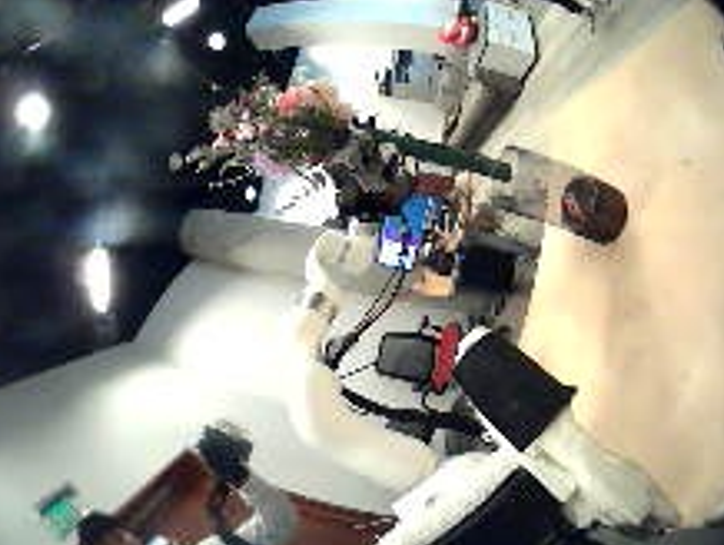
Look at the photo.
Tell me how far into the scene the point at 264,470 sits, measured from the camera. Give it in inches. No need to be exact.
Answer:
I'd say 48 in.
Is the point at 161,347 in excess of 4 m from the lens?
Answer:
No
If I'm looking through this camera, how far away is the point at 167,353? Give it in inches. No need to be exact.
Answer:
About 74 in.
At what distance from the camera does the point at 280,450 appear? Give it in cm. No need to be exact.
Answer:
Roughly 138 cm from the viewpoint.
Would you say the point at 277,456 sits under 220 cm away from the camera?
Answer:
Yes
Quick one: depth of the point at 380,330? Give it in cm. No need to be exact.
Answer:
It's roughly 253 cm from the lens.
